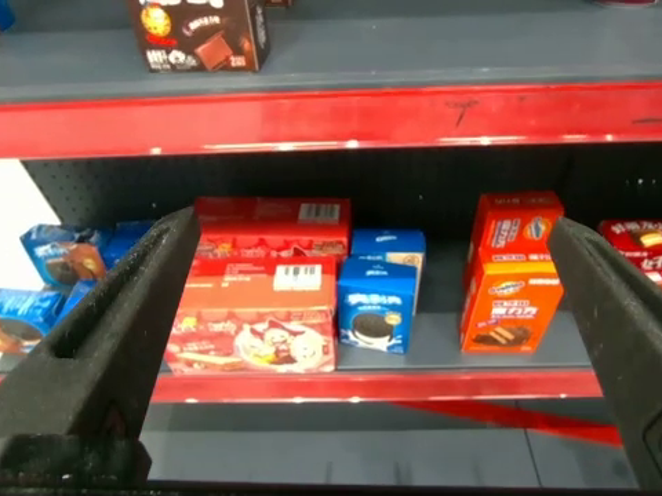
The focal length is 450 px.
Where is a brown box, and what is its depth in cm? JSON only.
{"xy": [197, 35], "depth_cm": 31.7}
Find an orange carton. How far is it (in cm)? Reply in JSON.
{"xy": [513, 290], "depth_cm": 51.7}
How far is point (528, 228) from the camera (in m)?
0.579
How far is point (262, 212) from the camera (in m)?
0.631
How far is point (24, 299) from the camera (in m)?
0.671
